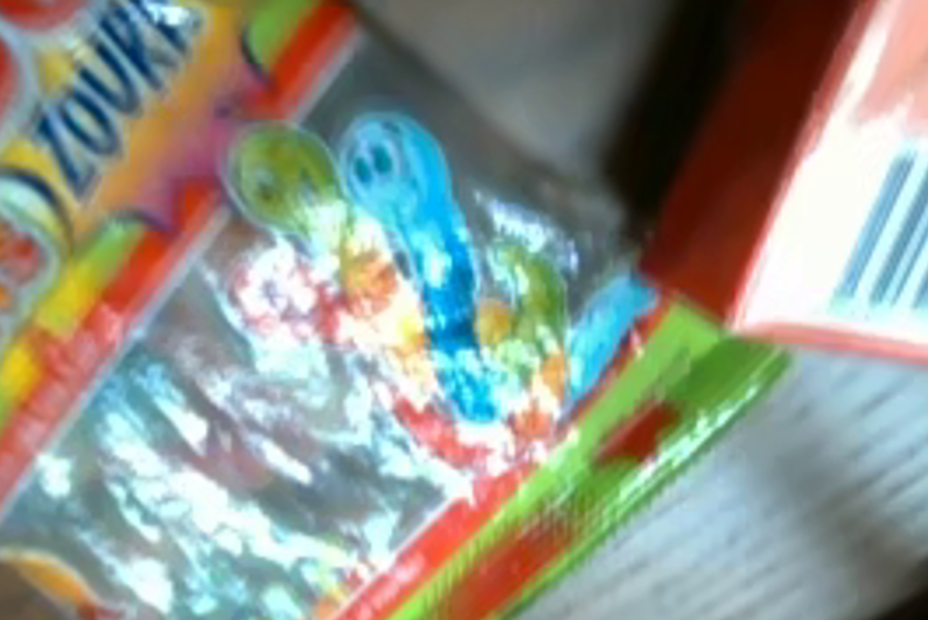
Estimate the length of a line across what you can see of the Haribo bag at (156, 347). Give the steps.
Actual span ≈ 12.2 cm
Edge pixels: (29, 579), (345, 5)
Span in pixels = √((345 − 29)² + (579 − 5)²) = 655 px
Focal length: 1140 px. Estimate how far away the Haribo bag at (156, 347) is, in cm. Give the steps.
Distance from the camera = focal length × actual span / span in pixels = 1140 × 12.2 / 655 = 21.2 cm
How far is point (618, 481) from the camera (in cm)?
21.9
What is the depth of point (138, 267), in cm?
19.9
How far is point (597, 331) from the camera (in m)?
0.205
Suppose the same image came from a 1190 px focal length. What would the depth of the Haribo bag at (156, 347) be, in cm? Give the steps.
Distance from the camera = focal length × actual span / span in pixels = 1190 × 12.2 / 655 = 22.2 cm
